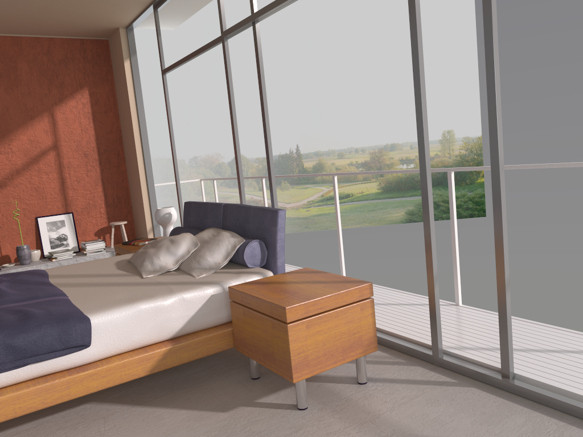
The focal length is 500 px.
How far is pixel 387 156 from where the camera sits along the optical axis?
22982 millimetres

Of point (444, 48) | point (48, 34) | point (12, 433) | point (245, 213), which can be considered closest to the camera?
point (12, 433)

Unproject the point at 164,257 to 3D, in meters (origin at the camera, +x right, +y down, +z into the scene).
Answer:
(-0.90, 0.27, 3.55)

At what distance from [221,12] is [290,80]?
19.1m

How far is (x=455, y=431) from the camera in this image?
2247 mm

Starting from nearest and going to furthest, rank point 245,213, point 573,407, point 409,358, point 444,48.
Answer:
point 573,407, point 409,358, point 245,213, point 444,48

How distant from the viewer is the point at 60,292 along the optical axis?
319 cm

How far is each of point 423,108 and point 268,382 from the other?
5.80 feet

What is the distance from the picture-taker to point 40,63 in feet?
21.7

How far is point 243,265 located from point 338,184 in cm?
2022

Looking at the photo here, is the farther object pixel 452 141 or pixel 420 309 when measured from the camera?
pixel 452 141

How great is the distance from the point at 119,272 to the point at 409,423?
229 cm

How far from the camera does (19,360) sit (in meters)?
2.43

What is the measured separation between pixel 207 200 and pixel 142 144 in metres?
17.5

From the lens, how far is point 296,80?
75.4 ft

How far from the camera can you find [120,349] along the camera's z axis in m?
2.72

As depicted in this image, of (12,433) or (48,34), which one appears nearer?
(12,433)

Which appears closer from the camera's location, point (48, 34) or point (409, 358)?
point (409, 358)

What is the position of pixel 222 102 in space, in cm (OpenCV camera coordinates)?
(-322, -539, 2347)

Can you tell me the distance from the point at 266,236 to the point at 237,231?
44 cm

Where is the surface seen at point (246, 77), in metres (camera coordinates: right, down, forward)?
(-2.08, -6.50, 23.19)

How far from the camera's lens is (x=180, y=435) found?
2.44 meters

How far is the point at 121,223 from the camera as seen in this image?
6927mm
